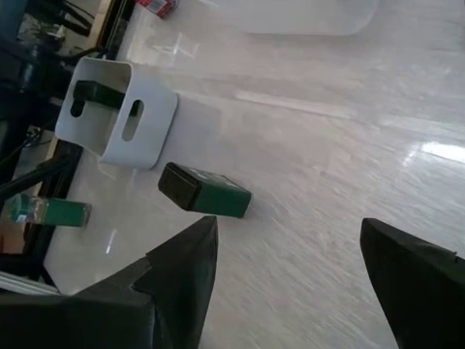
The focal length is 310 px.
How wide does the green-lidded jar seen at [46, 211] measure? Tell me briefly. About 43 millimetres.
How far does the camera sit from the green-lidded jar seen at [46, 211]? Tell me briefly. 519 millimetres, roughly.
